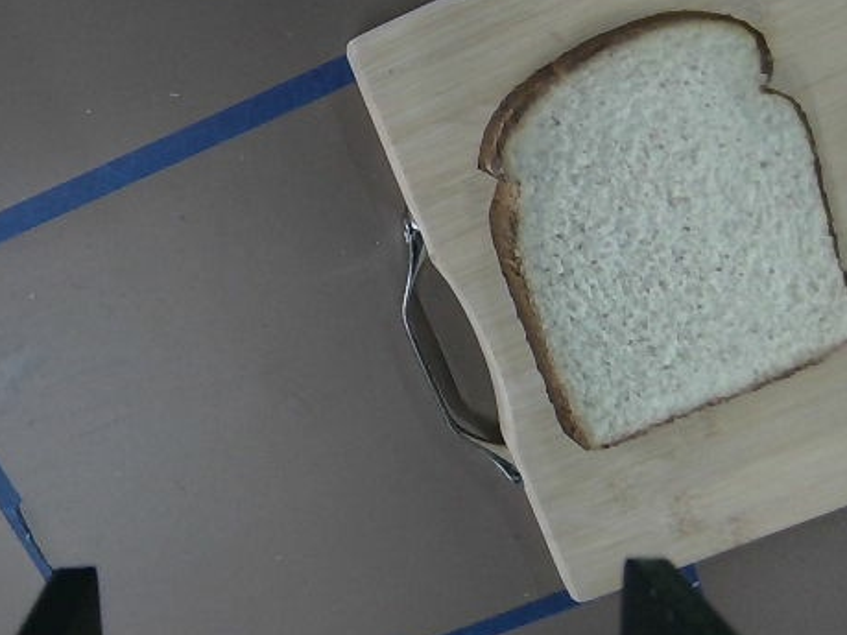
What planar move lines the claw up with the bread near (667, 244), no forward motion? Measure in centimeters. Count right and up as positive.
11.3, 5.6

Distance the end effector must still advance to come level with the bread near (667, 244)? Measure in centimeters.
13.0

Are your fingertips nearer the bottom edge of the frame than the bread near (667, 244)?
yes

